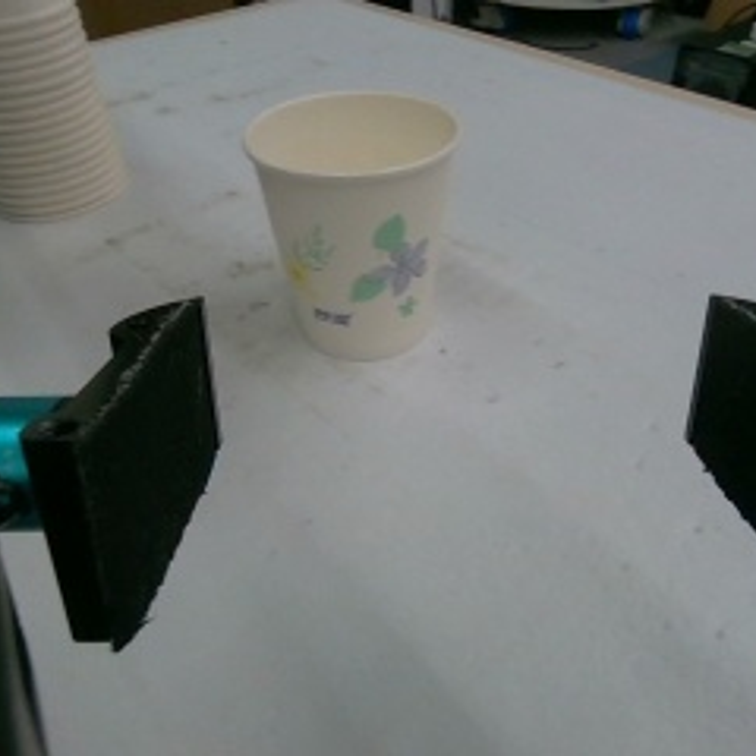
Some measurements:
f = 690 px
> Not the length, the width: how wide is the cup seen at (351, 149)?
~5.8 centimeters
